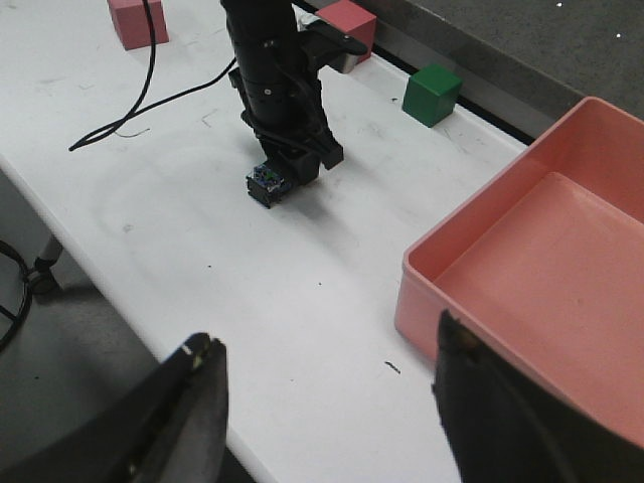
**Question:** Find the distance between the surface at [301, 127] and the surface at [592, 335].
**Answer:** About 12.9 in.

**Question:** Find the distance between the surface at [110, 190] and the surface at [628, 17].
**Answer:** About 26.2 in.

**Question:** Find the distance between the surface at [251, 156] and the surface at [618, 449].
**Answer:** About 20.9 in.

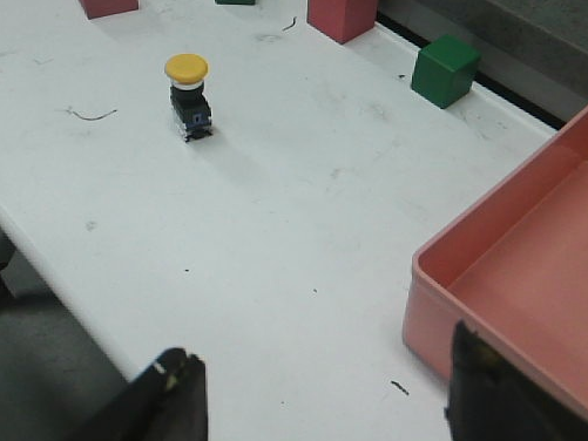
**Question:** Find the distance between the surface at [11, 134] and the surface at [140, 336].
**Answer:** About 10.2 in.

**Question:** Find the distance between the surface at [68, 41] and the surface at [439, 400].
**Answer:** About 21.3 in.

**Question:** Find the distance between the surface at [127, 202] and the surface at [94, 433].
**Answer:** About 18.1 in.

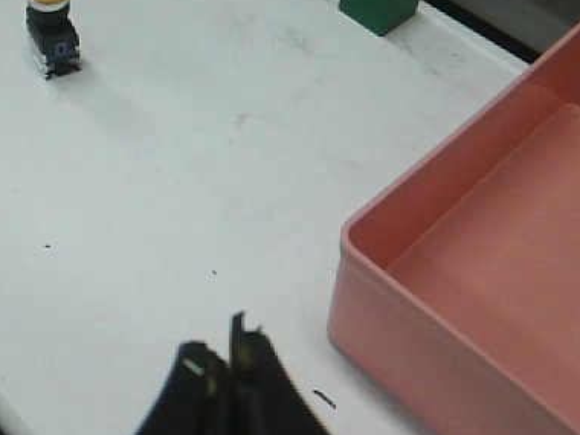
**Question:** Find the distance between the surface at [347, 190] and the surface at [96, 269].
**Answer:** About 7.1 in.

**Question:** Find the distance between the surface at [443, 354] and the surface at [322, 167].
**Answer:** About 7.9 in.

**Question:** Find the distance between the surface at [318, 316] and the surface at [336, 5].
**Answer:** About 11.9 in.

